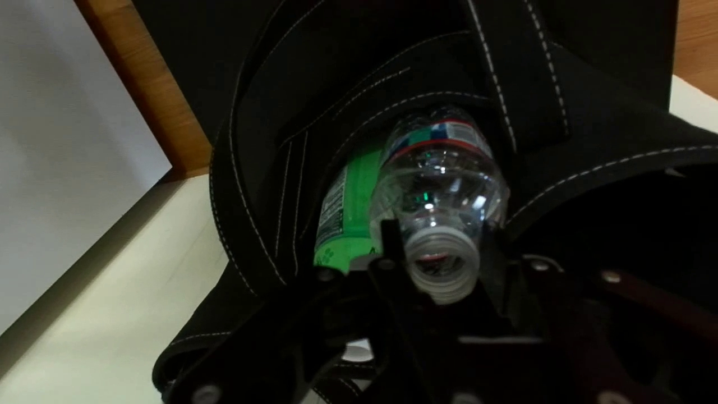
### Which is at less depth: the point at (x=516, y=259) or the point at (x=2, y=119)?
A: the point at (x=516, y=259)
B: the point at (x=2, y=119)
A

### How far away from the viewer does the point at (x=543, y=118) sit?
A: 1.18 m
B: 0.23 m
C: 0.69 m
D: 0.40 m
B

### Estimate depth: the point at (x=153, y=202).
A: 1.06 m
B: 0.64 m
A

